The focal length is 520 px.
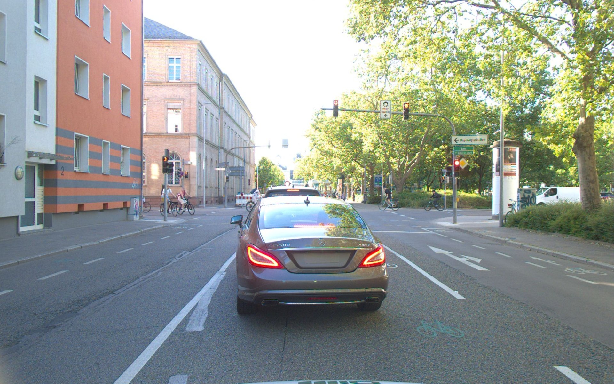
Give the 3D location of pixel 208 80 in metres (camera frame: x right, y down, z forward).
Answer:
(-9.95, -9.99, 49.81)

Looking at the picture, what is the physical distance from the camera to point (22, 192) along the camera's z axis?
1556 cm

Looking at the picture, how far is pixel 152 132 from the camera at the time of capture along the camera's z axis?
4409 cm

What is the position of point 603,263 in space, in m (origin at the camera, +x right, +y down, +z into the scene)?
(6.71, 1.64, 11.89)

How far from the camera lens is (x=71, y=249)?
13.6m

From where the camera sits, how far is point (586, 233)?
53.4 feet

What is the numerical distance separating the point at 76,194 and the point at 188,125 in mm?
25566

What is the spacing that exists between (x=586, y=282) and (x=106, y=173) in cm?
1949

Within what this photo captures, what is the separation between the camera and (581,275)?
10344 mm

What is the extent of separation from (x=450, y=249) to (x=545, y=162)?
1755 inches

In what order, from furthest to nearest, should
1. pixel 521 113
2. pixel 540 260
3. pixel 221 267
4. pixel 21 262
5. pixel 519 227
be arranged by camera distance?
pixel 521 113, pixel 519 227, pixel 540 260, pixel 21 262, pixel 221 267

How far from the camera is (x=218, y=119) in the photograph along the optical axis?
56024 millimetres

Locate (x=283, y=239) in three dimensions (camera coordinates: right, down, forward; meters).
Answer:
(-0.31, 0.52, 5.64)

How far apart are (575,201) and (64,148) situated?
62.9 ft

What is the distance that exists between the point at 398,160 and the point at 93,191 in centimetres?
3700

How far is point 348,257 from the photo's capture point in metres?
5.59

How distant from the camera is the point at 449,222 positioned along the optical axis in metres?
26.8

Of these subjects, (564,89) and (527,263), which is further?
(564,89)

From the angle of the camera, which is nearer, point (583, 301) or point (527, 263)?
point (583, 301)

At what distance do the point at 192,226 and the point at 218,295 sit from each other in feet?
52.1

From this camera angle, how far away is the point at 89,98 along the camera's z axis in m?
20.5

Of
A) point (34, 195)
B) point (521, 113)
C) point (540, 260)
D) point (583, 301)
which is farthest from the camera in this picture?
point (521, 113)

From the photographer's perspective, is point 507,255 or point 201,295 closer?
point 201,295
